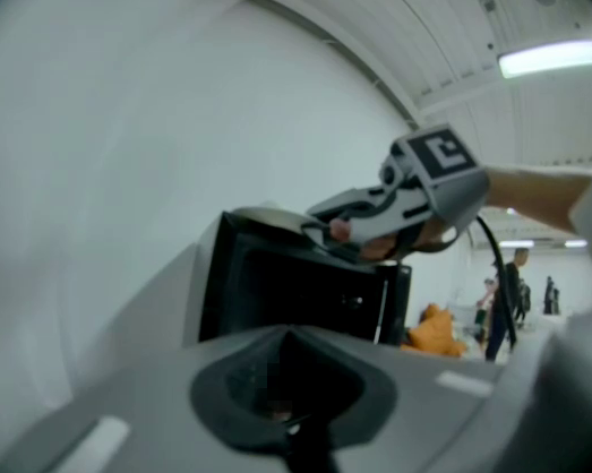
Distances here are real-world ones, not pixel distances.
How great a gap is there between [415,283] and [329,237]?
1533mm

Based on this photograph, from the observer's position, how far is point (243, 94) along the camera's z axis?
572 millimetres

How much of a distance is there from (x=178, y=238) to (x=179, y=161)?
0.25 metres

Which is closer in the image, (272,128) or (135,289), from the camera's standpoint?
(135,289)

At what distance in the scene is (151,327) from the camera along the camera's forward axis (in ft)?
1.22

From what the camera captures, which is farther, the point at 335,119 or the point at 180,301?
the point at 335,119

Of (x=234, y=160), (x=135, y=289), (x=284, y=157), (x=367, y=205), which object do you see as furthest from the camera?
(x=284, y=157)

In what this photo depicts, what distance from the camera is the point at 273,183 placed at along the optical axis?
24.57 inches

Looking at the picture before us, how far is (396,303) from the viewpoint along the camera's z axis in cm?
32.6

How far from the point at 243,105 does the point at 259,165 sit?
274mm

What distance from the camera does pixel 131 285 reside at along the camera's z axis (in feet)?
1.18

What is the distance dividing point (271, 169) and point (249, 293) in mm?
456

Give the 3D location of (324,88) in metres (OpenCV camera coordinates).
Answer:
(0.181, -0.906, 0.859)

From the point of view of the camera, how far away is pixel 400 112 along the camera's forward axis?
1507 millimetres

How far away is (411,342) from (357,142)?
1458 millimetres

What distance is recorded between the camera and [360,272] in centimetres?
32.8

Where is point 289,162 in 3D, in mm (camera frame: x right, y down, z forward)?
(-26, -305, 670)

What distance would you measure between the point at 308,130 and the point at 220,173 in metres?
0.48

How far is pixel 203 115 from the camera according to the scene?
1.587 feet

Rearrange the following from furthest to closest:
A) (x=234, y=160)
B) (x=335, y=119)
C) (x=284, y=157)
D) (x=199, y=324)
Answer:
(x=335, y=119)
(x=284, y=157)
(x=234, y=160)
(x=199, y=324)

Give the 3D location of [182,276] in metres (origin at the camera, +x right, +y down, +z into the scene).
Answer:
(-0.338, 0.119, 0.442)

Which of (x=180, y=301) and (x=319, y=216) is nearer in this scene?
(x=319, y=216)

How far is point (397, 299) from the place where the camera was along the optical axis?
1.077 ft
